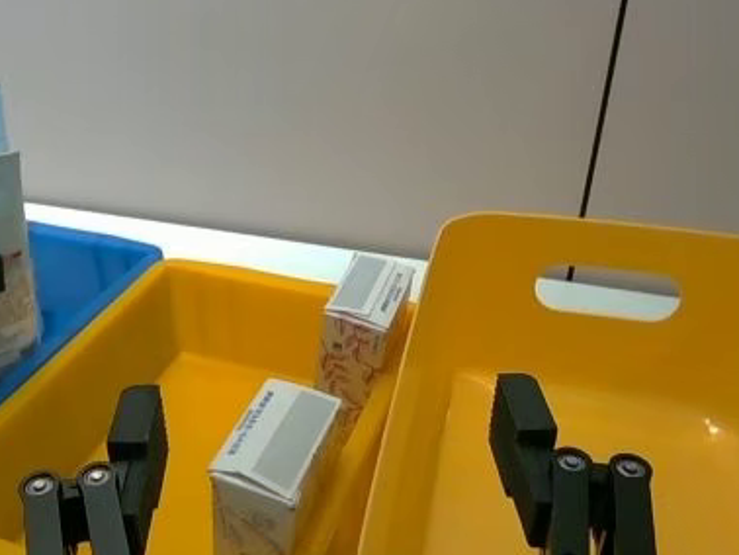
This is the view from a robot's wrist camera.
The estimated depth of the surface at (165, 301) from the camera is 48.9 centimeters.
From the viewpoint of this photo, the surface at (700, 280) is 45.5 centimeters away.
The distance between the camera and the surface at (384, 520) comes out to 28.4 centimeters.
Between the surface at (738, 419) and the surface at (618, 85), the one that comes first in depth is the surface at (738, 419).
